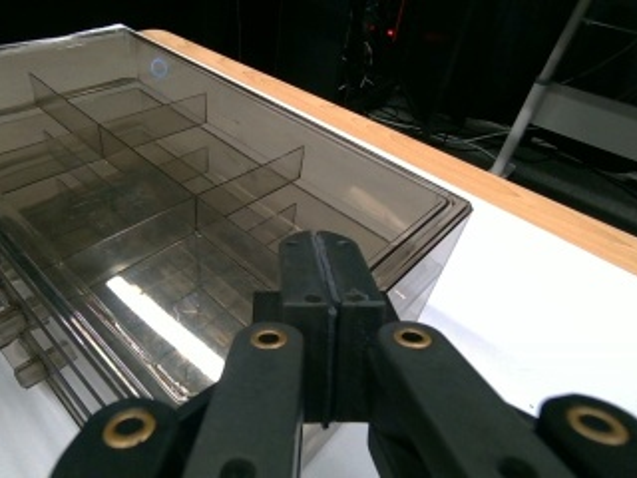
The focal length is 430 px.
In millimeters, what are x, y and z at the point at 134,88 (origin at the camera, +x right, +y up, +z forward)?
(-121, 99, 272)

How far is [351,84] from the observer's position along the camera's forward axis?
1.936m

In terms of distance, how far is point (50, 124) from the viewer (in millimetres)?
239

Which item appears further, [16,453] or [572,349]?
[572,349]

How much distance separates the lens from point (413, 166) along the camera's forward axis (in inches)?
16.18

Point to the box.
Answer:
(156, 180)

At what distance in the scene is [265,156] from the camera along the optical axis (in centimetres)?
22.6

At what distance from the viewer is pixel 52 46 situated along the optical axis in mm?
225

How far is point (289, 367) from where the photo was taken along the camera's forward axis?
0.065m

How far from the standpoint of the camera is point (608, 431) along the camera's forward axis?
0.189 feet

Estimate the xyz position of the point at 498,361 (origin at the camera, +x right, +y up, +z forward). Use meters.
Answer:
(0.096, -0.066, 0.242)

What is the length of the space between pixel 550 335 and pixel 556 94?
4.880 ft

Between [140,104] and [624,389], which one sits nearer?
[624,389]

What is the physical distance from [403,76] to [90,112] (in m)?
1.848

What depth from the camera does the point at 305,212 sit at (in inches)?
8.69

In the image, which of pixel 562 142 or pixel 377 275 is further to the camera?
pixel 562 142

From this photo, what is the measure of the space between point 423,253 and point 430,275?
0.119 feet

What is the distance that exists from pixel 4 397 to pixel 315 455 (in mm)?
140
